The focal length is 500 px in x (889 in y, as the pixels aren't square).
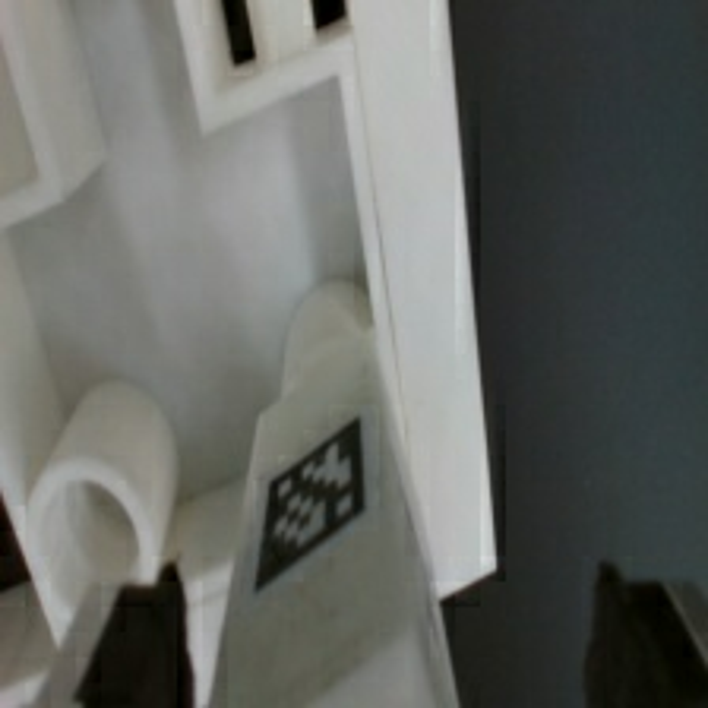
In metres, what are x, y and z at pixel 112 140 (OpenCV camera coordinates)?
(-0.068, -0.032, 0.137)

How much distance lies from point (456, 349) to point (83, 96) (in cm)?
10.2

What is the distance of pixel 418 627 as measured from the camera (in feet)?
0.215

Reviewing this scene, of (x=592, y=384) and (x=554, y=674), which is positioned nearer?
(x=592, y=384)

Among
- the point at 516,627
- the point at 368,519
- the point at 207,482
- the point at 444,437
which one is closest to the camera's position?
the point at 368,519

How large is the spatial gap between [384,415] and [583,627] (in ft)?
0.431

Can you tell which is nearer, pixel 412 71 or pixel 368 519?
pixel 368 519

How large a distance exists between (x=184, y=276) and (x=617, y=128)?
0.130 m

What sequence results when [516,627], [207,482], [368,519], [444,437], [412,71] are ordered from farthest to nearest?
1. [516,627]
2. [207,482]
3. [444,437]
4. [412,71]
5. [368,519]

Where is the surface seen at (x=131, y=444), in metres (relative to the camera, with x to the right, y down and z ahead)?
(-0.063, 0.015, 0.138)

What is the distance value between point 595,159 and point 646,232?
2.2 cm

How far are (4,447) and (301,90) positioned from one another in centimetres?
9.2

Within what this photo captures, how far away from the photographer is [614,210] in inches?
6.02

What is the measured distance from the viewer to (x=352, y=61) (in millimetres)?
112

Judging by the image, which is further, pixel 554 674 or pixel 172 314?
pixel 554 674

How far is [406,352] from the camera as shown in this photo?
12.8 cm

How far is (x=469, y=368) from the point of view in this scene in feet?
0.425

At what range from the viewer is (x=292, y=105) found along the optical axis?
0.454ft

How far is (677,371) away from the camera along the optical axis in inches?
6.57

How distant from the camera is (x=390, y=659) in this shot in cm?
6.4

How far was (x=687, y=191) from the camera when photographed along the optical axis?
0.153m

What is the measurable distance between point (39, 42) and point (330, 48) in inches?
2.57

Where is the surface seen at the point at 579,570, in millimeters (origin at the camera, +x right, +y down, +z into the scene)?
(80, 46, 183)
